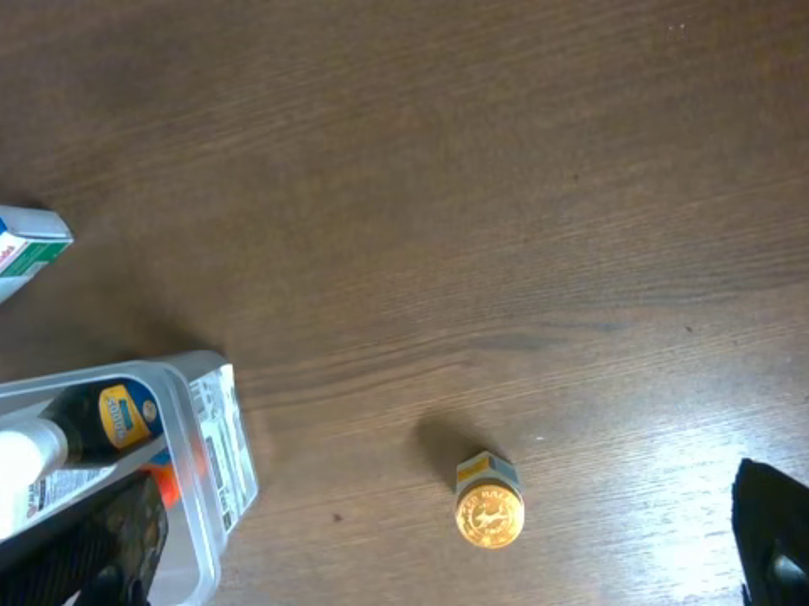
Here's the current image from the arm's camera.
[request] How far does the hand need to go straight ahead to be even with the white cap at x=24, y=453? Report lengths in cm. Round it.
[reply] Approximately 13 centimeters
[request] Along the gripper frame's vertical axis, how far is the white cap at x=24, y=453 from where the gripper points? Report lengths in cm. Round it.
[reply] 10 centimeters down
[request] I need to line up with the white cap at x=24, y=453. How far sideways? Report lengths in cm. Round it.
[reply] 19 centimeters to the left
